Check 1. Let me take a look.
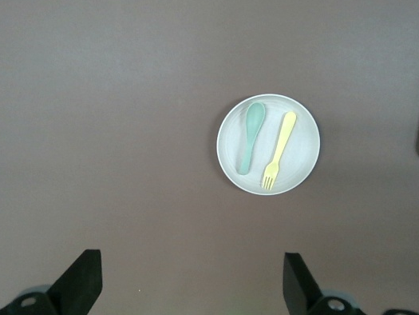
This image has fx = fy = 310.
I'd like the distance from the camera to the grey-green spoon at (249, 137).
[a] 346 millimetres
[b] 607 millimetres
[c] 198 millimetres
[b]
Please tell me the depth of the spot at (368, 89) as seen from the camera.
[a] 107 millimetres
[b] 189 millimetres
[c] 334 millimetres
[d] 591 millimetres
[d]
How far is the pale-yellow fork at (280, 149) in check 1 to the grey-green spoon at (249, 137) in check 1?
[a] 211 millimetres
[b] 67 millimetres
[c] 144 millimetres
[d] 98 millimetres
[b]
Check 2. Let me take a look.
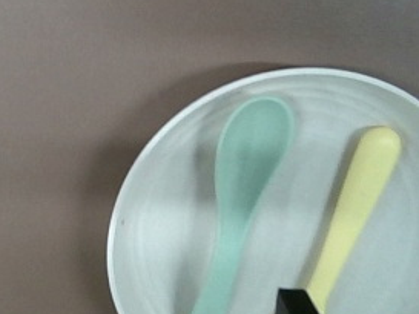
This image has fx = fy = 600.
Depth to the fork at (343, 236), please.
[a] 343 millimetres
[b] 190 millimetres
[a]
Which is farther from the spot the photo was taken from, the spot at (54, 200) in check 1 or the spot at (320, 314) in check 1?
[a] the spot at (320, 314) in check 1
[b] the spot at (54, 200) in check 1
[b]
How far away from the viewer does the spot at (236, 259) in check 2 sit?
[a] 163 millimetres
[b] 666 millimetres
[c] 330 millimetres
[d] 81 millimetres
[c]
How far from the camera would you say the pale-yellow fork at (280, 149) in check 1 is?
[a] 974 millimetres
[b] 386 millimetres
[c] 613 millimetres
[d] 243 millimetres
[c]
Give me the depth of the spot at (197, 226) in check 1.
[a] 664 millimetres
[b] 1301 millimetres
[a]
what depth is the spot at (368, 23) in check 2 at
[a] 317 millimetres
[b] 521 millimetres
[a]
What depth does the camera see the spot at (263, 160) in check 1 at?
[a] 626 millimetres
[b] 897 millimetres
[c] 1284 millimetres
[a]
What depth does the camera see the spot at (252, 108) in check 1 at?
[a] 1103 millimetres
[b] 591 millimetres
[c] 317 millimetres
[b]
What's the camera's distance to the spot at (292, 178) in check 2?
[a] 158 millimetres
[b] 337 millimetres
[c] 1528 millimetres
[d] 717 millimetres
[b]
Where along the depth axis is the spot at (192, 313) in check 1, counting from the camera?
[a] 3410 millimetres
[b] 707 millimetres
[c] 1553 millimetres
[b]
